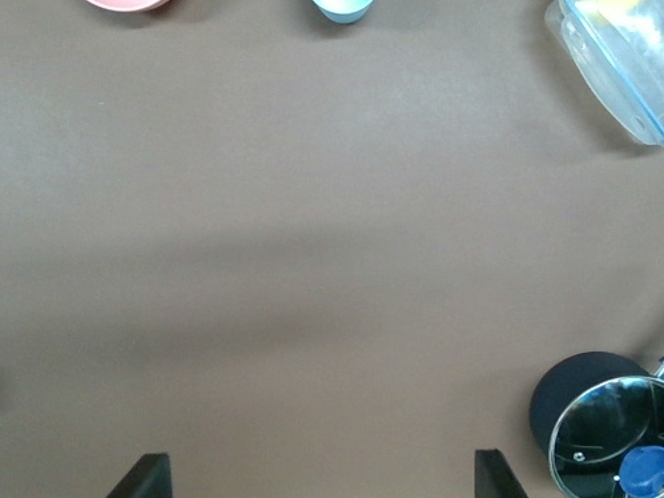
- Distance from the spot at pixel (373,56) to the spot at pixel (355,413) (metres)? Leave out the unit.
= 0.419
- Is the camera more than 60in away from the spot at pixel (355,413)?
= No.
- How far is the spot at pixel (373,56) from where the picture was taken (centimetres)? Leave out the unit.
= 56.0
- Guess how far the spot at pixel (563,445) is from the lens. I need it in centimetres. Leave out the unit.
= 56.0
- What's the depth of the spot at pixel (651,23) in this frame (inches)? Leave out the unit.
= 20.1
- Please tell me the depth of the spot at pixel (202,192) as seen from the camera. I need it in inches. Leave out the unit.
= 23.4
